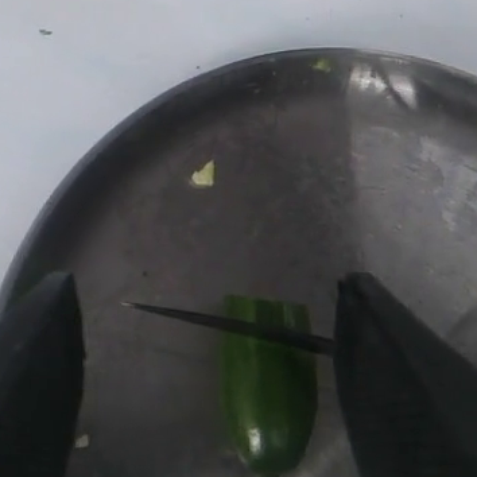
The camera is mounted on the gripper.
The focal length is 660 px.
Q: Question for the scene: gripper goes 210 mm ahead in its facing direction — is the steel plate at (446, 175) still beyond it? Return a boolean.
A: false
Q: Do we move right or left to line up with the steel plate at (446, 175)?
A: The steel plate at (446, 175)? right.
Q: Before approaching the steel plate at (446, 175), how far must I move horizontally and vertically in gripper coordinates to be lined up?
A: Go 95 mm right and 32 mm down.
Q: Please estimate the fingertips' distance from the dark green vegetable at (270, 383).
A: The gap is 92 mm.
